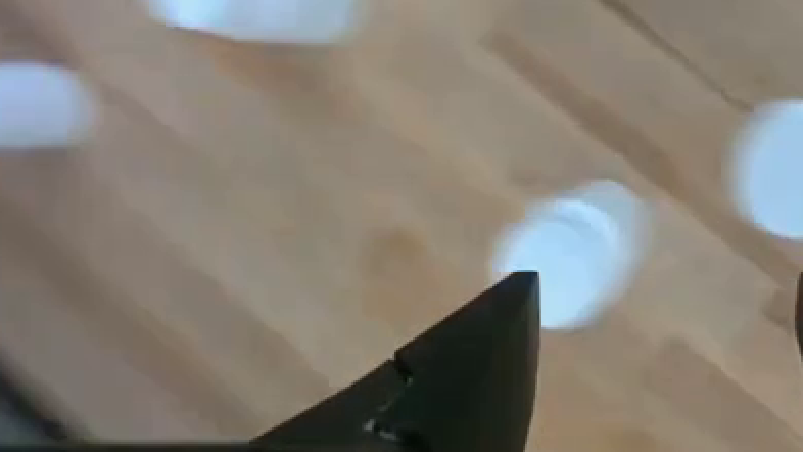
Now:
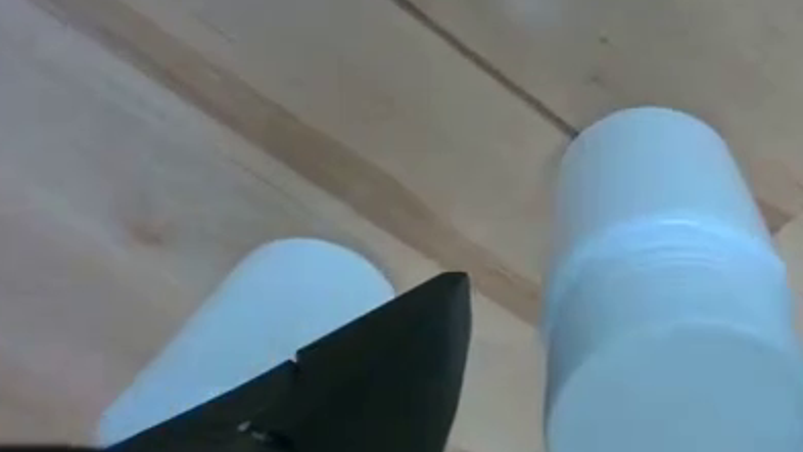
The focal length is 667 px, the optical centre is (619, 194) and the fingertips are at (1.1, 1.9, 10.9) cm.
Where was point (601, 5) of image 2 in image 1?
[765, 42]
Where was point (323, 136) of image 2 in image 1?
[616, 118]
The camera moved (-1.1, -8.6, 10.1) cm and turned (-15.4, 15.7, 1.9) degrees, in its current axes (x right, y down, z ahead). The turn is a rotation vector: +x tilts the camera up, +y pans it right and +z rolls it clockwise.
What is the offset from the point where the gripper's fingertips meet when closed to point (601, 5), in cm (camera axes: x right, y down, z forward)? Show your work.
In image 1: (765, 42)
Lens distortion: small
With the camera's turn undone = (765, 42) rotated by (15.4, -15.7, -1.9) degrees = (576, -161)
Parallax in y = -161 − 5 = -166 px
Pixels from centre = -161 − 194 = -355 px
Depth = (focal length × move down − pixels from centre × move ahead) ÷ parallax = (667 × (-8.6) − (-355) × 10.1) ÷ (-166) = (-5736.2 − (-3585.5)) ÷ (-166) = -2150.7 ÷ (-166) = 13.0 cm
Right of the camera = (x − centre x) × depth ÷ focal length = (601 − 619) × 13.0 ÷ 667 = -0.4 cm
Down from the camera = (y − centre y) × depth ÷ focal length = (5 − 194) × 13.0 ÷ 667 = -3.7 cm
Offset = (right, down, depth) − fingertips = (-0.4, -3.7, 13.0) − (1.1, 1.9, 10.9) = (-1.5, -5.6, 2.1) cm
Would closing now pinch that exact spot? no
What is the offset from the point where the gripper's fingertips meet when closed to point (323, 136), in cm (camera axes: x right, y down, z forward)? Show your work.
In image 1: (616, 118)
Lens distortion: small
With the camera's turn undone = (616, 118) rotated by (15.4, -15.7, -1.9) degrees = (414, -79)
Parallax in y = -79 − 136 = -215 px
Pixels from centre = -79 − 194 = -273 px
Depth = (focal length × move down − pixels from centre × move ahead) ÷ parallax = (667 × (-8.6) − (-273) × 10.1) ÷ (-215) = (-5736.2 − (-2757.3)) ÷ (-215) = -2978.9 ÷ (-215) = 13.9 cm
Right of the camera = (x − centre x) × depth ÷ focal length = (323 − 619) × 13.9 ÷ 667 = -6.2 cm
Down from the camera = (y − centre y) × depth ÷ focal length = (136 − 194) × 13.9 ÷ 667 = -1.2 cm
Offset = (right, down, depth) − fingertips = (-6.2, -1.2, 13.9) − (1.1, 1.9, 10.9) = (-7.3, -3.1, 3.0) cm
Would closing now pinch that exact spot? no
